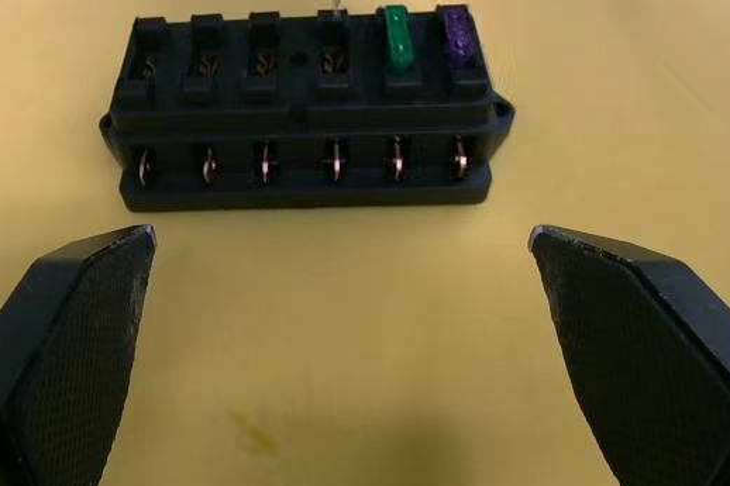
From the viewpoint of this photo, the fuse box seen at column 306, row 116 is 13 cm away.
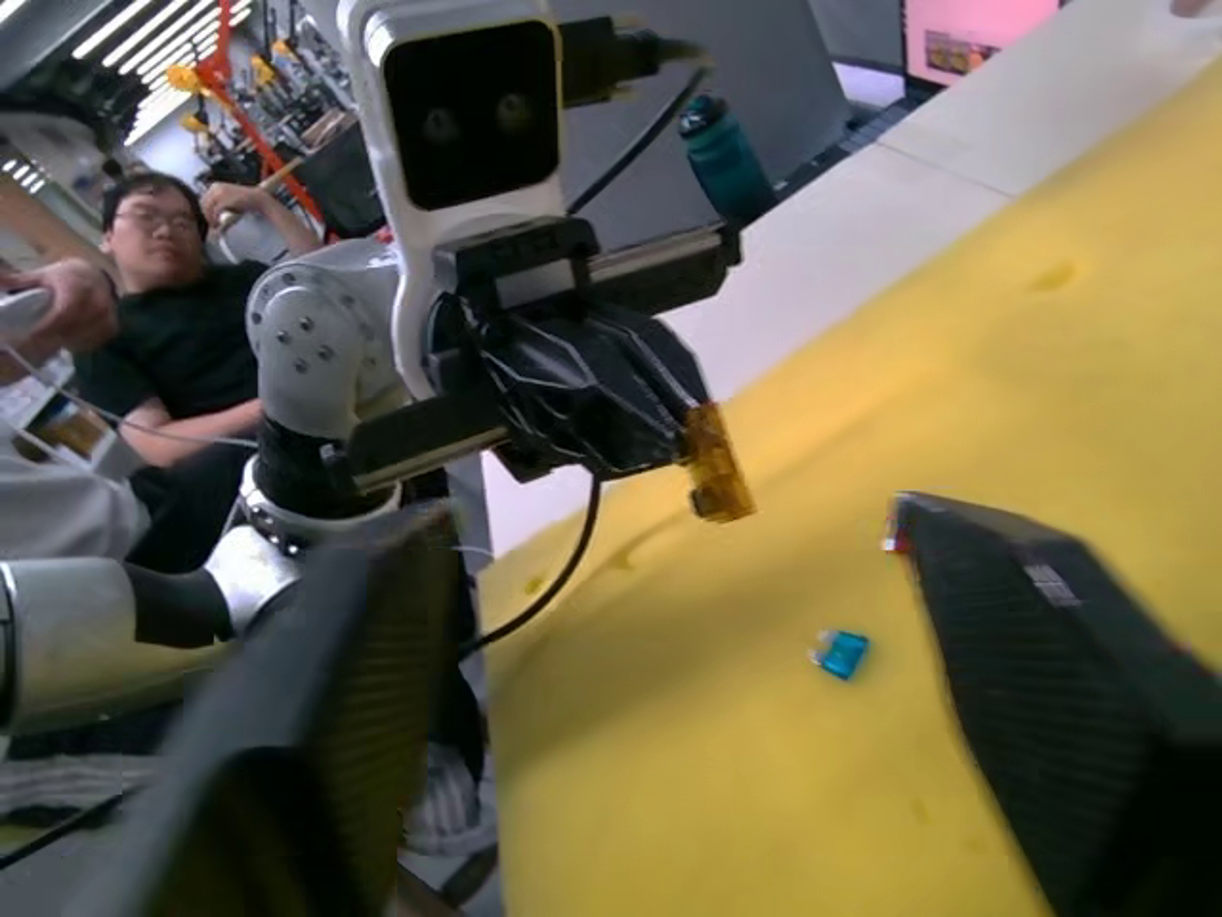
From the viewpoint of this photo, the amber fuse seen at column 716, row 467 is 12 cm away.
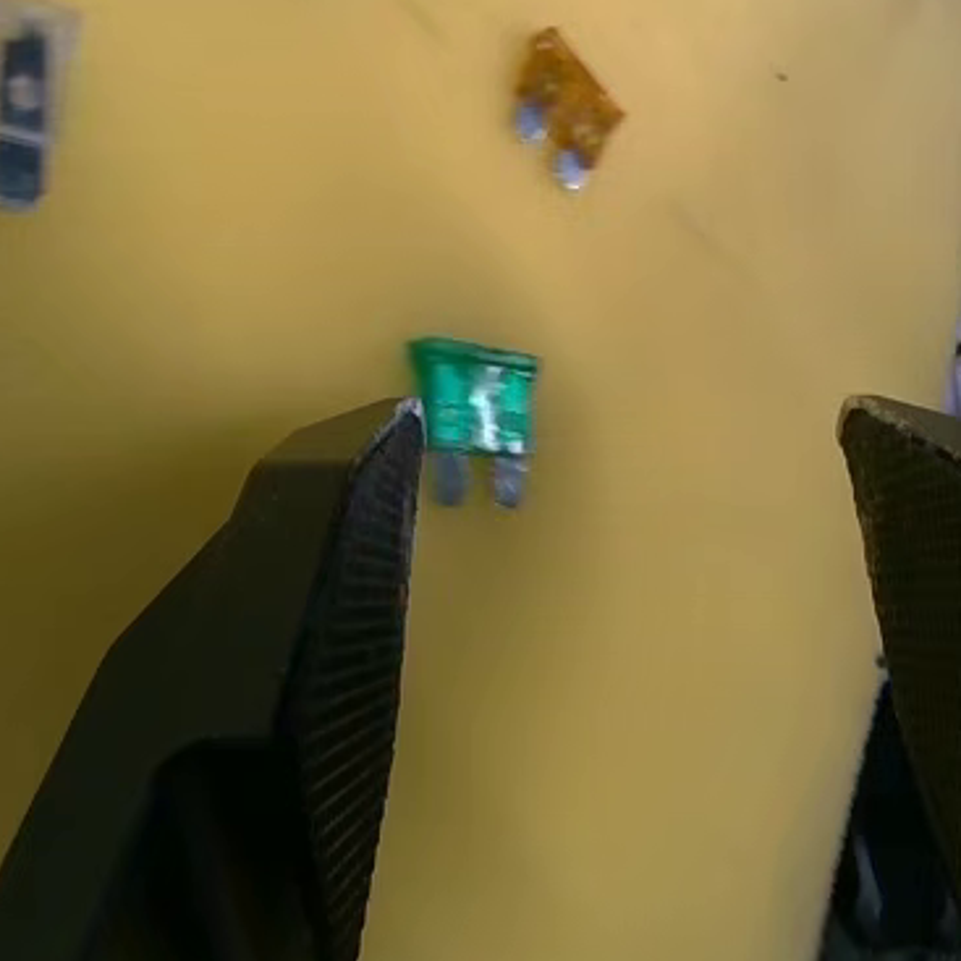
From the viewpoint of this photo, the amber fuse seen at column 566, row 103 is 15 cm away.
